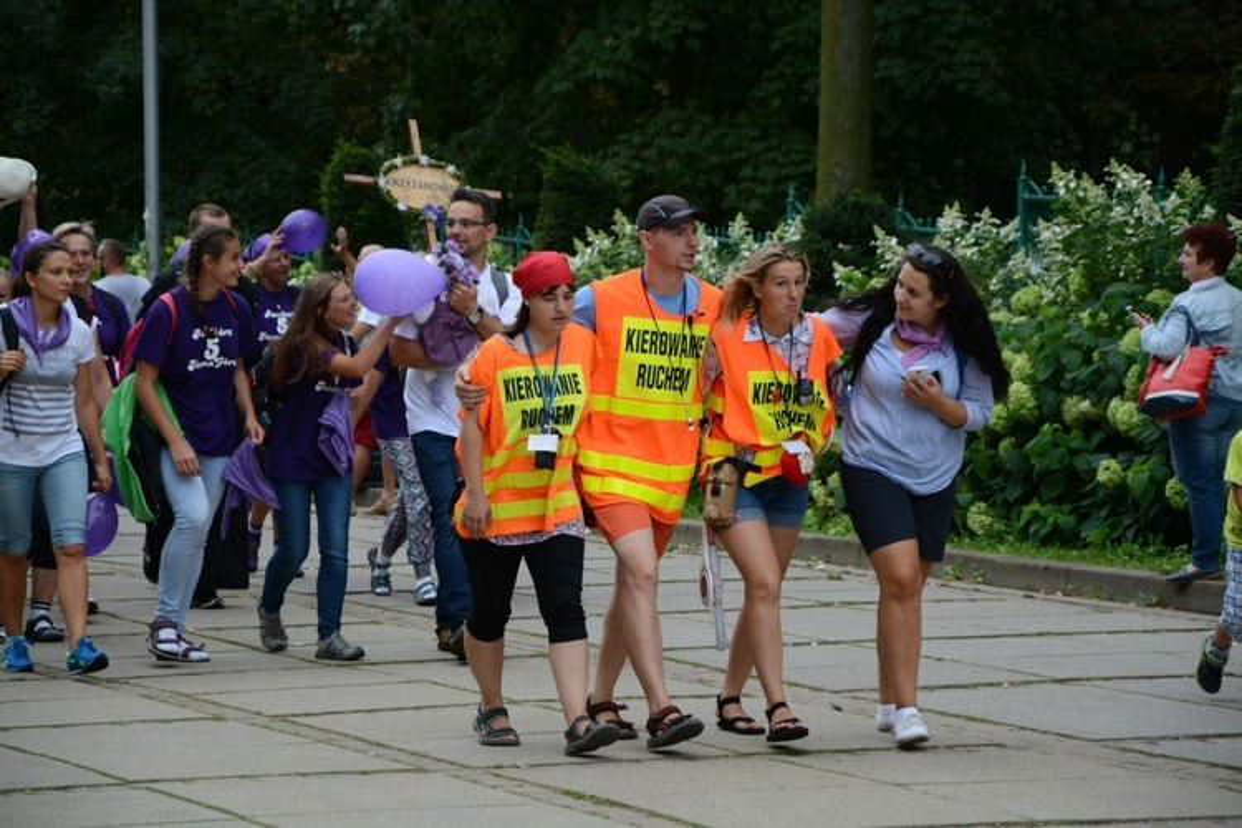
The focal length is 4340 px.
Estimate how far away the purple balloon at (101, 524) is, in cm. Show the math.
Edge pixels: (99, 491), (94, 557)
Physical size: about 33.2 cm
Size in pixels = sqrt((99 - 94)^2 + (557 - 491)^2) = 66 px
Distance = focal length * physical size / size in pixels = 4340 * 33.2 / 66 = 2183.2 cm
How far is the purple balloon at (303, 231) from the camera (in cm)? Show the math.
Edge pixels: (279, 230), (326, 230)
Physical size: about 25.4 cm
Size in pixels = 326 - 279 = 47 px
Distance = focal length * physical size / size in pixels = 4340 * 25.4 / 47 = 2345.4 cm
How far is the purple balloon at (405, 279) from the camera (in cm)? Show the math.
Edge pixels: (352, 283), (446, 283)
Physical size: about 37.3 cm
Size in pixels = 446 - 352 = 94 px
Distance = focal length * physical size / size in pixels = 4340 * 37.3 / 94 = 1722.1 cm
